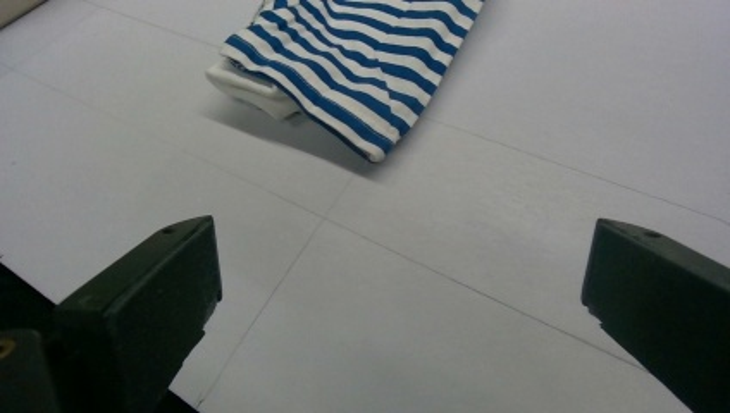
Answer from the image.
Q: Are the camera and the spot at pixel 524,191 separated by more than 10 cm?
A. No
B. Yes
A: B
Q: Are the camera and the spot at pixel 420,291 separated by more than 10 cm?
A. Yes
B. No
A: A
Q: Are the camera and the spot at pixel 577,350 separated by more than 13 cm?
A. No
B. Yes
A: B
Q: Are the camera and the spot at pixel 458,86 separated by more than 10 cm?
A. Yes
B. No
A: A
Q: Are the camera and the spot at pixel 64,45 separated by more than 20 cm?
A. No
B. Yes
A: B
